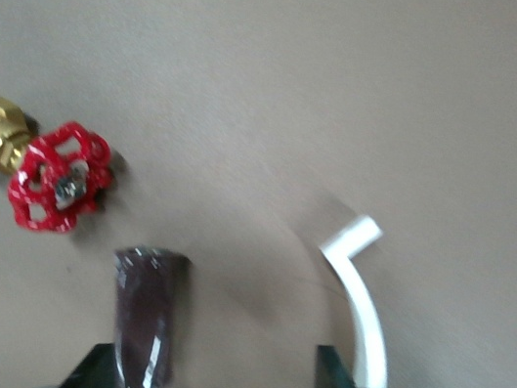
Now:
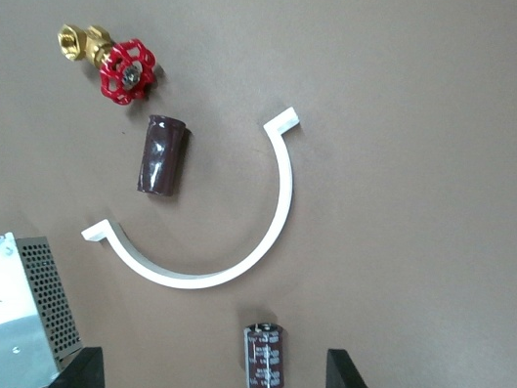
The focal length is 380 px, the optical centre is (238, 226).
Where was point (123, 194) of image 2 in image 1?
hidden
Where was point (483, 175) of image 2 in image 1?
out of view
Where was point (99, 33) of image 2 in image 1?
[1, 112]
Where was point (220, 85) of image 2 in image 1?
[226, 176]
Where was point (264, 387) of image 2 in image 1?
out of view
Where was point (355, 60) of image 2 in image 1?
[444, 117]
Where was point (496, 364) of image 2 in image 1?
out of view
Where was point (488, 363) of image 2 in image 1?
out of view
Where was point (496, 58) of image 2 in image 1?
out of view
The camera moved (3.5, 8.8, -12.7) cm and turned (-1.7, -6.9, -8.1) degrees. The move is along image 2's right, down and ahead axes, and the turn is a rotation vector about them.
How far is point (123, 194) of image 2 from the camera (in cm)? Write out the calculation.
Match in image 1: hidden, so can't triangulate
Depth ≈ 33.1 cm
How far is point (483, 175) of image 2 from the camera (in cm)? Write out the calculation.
Match in image 1: out of view, so can't triangulate
Depth ≈ 27.7 cm
